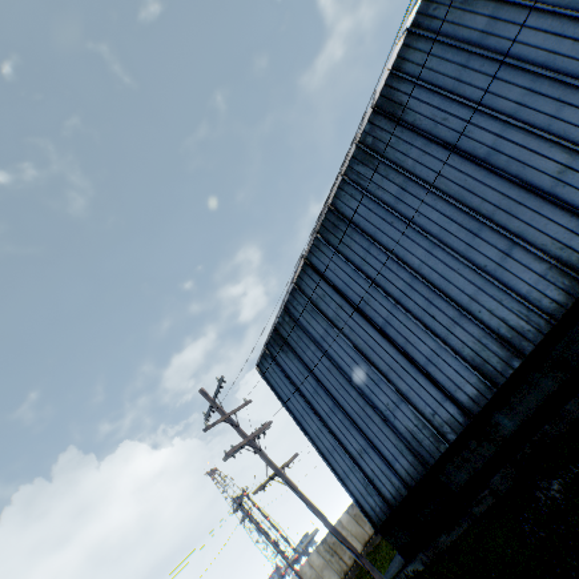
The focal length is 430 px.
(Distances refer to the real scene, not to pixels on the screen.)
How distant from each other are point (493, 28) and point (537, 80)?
231cm

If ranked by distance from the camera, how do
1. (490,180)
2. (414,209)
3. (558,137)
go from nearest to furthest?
(558,137) → (490,180) → (414,209)

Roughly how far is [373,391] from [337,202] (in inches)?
320

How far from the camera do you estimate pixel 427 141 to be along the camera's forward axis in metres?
15.1

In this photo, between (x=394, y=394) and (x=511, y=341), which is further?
(x=394, y=394)

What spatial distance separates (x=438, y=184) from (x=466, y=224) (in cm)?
176

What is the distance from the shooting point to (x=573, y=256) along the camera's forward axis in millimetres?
12250

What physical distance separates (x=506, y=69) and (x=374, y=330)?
10.1 m

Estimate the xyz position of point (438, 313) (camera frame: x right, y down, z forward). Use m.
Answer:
(5.37, 0.84, 15.45)

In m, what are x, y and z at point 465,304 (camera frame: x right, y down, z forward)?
(6.00, 0.48, 14.69)

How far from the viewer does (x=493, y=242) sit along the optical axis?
45.3 ft

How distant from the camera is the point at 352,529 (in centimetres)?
3746

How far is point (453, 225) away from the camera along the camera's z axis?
14727 millimetres

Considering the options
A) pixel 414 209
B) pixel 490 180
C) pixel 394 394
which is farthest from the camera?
pixel 394 394

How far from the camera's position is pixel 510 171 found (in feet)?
43.4

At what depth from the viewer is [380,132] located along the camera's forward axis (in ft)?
54.2

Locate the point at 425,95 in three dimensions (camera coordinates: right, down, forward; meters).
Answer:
(4.84, -6.89, 15.01)

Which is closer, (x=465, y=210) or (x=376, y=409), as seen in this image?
(x=465, y=210)

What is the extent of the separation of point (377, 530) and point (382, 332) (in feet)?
27.4

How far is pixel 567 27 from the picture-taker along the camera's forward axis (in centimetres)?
1178

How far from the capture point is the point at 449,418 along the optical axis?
15526 mm

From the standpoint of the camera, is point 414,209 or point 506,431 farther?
point 414,209

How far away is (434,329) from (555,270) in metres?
4.38
